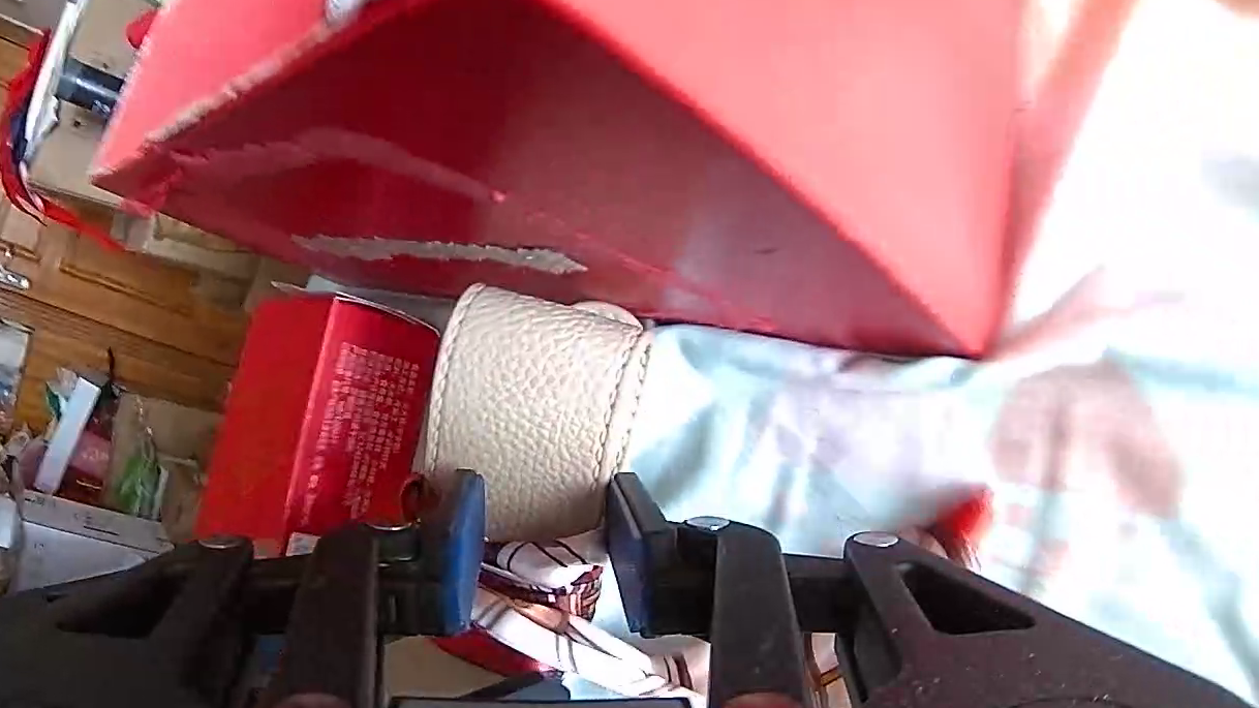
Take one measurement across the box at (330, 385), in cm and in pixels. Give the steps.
True size ≈ 8.1 cm
Edge pixels: (293, 534), (352, 299)
Size in pixels = √((352 - 293)² + (534 - 299)²) = 242 px
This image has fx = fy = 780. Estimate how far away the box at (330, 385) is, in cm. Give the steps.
Depth = focal length · true size / size in pixels = 780 · 8.1 / 242 = 26.1 cm
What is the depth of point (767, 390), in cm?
16.9
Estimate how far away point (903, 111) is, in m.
0.101
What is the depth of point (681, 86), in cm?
7.0
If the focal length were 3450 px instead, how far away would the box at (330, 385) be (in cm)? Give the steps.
Depth = focal length · true size / size in pixels = 3450 · 8.1 / 242 = 115.5 cm
